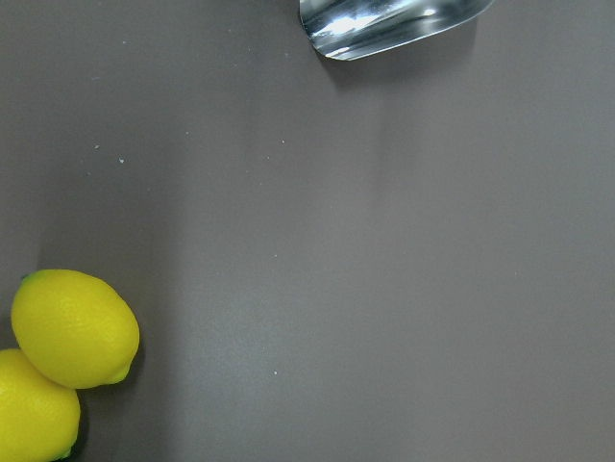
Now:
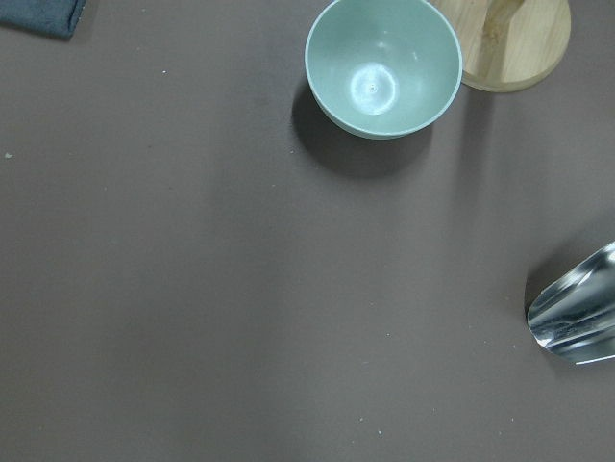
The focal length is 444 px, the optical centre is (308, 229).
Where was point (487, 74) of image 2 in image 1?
out of view
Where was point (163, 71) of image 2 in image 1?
out of view
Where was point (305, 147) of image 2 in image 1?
out of view
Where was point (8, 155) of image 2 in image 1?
out of view
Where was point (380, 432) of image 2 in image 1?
[122, 159]
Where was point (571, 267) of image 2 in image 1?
out of view
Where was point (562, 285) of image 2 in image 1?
out of view
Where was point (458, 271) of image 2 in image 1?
out of view
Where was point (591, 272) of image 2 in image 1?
out of view
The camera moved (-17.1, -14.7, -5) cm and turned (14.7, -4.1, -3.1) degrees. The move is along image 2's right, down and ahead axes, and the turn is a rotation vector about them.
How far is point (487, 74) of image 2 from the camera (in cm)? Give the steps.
In image 1: out of view, so can't triangulate
Estimated depth ≈ 42.1 cm
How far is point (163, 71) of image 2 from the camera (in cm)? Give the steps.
In image 1: out of view, so can't triangulate
Estimated depth ≈ 42.1 cm
